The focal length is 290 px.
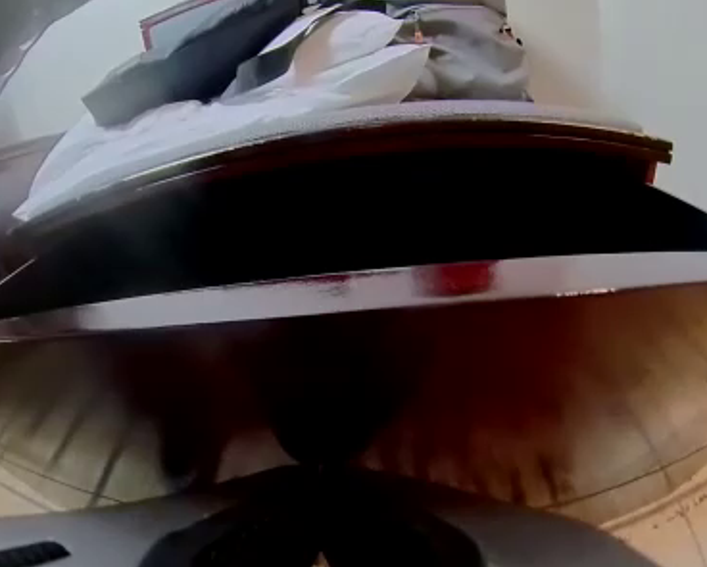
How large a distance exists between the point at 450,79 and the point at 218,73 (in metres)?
0.397

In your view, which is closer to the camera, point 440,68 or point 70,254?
point 70,254

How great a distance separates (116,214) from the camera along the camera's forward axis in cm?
27.2

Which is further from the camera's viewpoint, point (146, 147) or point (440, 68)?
point (440, 68)

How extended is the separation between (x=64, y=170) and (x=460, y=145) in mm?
671

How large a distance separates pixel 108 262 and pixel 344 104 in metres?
0.362

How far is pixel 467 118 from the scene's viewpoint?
253 mm

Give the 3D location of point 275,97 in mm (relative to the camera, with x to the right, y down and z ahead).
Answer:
(-99, -254, 354)

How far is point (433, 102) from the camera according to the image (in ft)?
0.966

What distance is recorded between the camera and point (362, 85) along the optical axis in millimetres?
323

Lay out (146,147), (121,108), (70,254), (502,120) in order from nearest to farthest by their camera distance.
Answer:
(502,120), (70,254), (146,147), (121,108)

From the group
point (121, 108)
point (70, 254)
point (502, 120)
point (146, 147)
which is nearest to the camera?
point (502, 120)

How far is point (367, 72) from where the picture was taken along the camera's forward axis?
309mm

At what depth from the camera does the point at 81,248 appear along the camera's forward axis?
0.945 ft

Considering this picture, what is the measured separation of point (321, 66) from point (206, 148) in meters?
0.186

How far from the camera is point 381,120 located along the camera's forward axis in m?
0.262

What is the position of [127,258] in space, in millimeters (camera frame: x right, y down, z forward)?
(-280, -38, 304)

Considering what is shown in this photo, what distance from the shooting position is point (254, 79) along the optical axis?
1.114 feet

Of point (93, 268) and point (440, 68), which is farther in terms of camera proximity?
point (440, 68)

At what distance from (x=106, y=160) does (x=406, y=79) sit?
44.8 cm

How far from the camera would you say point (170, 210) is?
279 millimetres

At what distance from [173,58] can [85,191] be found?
27.1 centimetres

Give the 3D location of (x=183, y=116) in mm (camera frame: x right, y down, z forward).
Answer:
(-264, -278, 395)
